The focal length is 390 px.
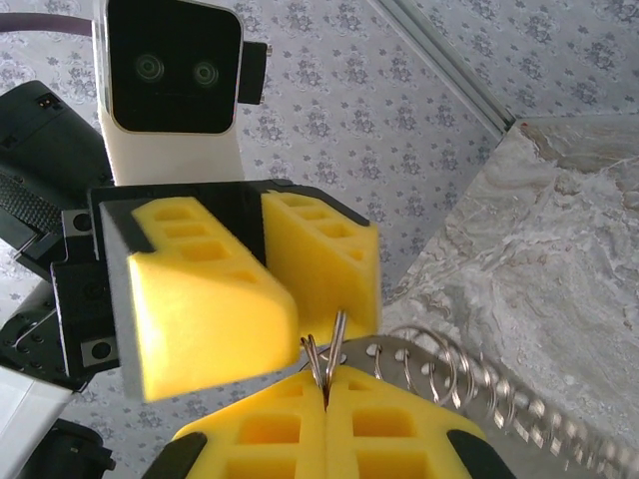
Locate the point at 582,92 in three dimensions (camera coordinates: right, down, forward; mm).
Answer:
(395, -223, 582)

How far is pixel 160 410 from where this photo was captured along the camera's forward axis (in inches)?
29.49

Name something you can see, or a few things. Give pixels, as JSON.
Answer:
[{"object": "keyring", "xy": [337, 338]}]

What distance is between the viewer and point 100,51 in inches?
4.82

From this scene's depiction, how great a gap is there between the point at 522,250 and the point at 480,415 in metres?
0.236

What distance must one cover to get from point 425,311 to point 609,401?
29.3cm

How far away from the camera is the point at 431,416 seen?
0.221 feet

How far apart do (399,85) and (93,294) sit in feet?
2.279

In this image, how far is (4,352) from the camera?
8.96 inches

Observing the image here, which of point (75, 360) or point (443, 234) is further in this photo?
point (443, 234)

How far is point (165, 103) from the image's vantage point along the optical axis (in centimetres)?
13.7

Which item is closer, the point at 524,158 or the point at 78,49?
the point at 78,49

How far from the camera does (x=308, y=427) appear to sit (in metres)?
0.065

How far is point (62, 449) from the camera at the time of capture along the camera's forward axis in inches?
14.92

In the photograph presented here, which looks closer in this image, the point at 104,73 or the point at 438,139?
the point at 104,73

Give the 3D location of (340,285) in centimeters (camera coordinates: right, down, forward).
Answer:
(0.5, 1.2, 10.0)

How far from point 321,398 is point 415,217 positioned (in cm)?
75.4

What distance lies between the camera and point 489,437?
1.482 ft
